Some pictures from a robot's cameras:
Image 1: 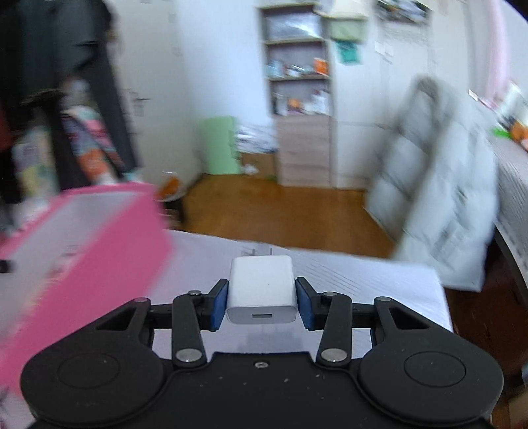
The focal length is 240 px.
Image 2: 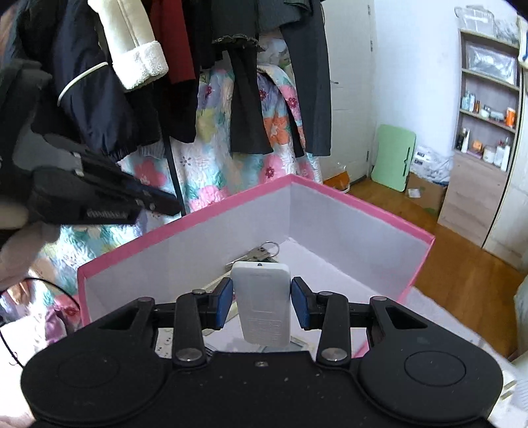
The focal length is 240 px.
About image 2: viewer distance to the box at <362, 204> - 10 in
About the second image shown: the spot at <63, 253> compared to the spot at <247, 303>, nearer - the spot at <247, 303>
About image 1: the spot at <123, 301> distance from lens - 9 in
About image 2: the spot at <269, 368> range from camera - 2 in
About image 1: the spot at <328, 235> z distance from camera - 60 in
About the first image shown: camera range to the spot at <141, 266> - 11 in
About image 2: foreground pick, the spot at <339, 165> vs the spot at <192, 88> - the spot at <192, 88>
